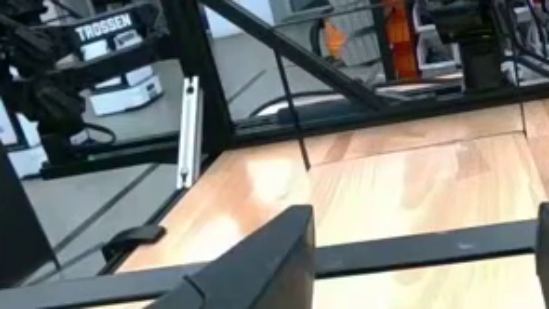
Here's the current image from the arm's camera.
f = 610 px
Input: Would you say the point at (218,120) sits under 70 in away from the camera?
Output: yes
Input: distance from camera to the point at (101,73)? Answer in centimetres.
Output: 85.9
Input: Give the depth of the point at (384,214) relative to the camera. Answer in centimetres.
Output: 52.6
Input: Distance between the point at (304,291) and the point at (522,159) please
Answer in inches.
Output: 20.3
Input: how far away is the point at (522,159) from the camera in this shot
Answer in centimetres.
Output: 55.3
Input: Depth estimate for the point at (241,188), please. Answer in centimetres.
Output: 68.7
